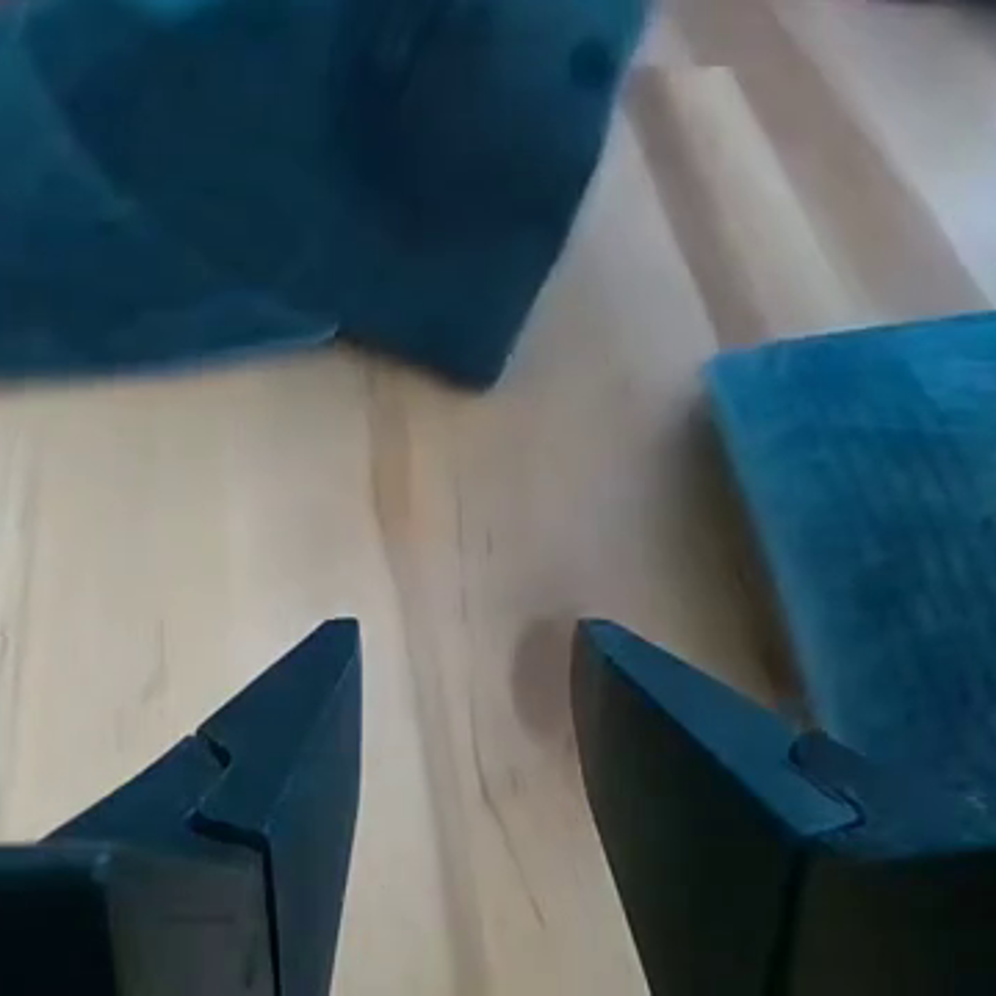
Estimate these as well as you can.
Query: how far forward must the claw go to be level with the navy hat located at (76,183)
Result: 12.4 cm
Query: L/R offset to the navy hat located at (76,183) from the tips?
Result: left 8.3 cm
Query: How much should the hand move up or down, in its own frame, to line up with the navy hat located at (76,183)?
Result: up 5.1 cm
